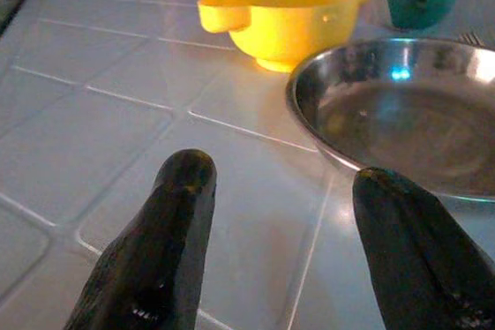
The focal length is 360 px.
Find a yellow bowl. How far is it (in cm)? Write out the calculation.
Location: (280, 17)
Edges: (201, 22), (355, 22)
Span in the image = 355 - 201 = 154 px
Actual span ≈ 10.8 cm
Depth = focal length · actual span / span in the image = 360 · 10.8 / 154 = 25.2 cm
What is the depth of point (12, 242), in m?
0.16
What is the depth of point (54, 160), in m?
0.21
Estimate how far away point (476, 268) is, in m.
0.06
